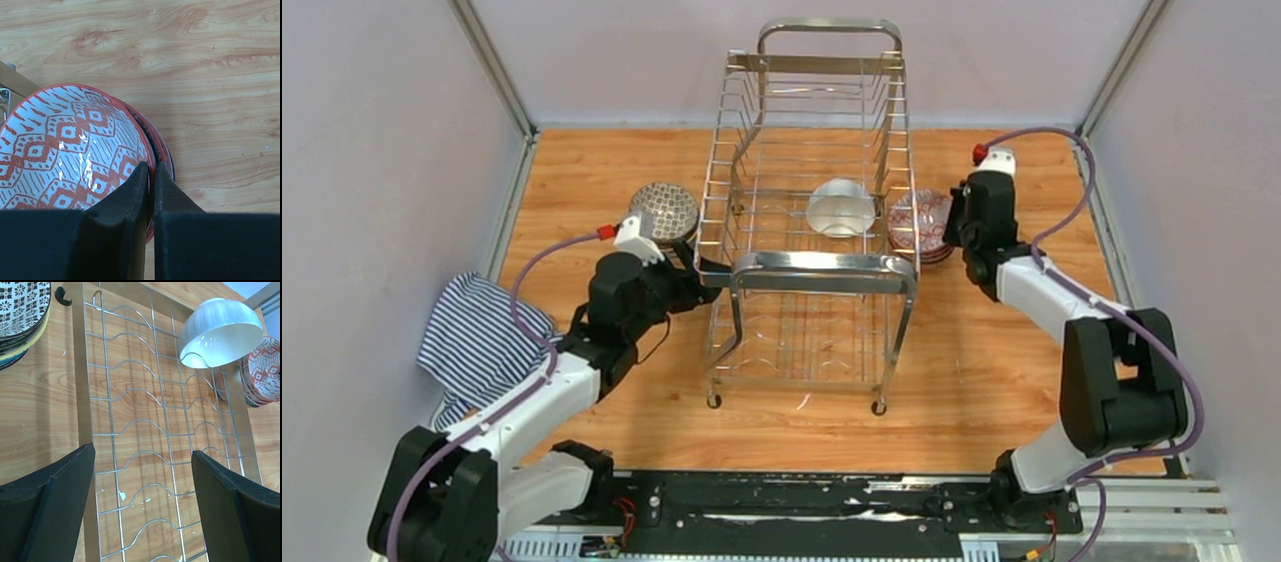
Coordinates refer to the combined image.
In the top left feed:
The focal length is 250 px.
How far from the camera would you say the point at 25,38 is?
0.303 m

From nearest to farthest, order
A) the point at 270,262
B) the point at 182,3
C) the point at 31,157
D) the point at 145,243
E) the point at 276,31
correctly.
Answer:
the point at 270,262
the point at 145,243
the point at 31,157
the point at 276,31
the point at 182,3

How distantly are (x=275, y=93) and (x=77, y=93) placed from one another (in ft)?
0.655

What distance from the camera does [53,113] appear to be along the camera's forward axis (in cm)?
17.3

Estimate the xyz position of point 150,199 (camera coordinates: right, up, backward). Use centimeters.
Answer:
(0.5, -3.0, -12.6)

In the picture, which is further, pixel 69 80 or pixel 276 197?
pixel 69 80

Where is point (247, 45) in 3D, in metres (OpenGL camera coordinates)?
(0.116, 0.103, -0.258)

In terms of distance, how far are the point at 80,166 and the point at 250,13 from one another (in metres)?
0.243

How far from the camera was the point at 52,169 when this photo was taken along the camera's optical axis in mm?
186

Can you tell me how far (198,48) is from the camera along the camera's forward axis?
0.267m

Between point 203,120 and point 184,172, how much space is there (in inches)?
2.24

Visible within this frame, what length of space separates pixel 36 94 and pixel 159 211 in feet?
0.386

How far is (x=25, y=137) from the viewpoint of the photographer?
176mm

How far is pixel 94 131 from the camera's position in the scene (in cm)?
18.0

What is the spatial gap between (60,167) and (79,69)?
0.459 ft

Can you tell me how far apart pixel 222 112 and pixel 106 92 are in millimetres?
126

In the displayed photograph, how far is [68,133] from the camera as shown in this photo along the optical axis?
18.3 cm

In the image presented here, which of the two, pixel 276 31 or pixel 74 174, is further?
pixel 276 31

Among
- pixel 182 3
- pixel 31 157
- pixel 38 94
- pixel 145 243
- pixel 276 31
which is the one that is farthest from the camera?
pixel 182 3

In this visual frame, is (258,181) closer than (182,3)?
Yes

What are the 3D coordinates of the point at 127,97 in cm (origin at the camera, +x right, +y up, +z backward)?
(-1.2, 4.5, -27.1)

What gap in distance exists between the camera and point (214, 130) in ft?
0.819

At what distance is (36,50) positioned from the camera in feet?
0.977
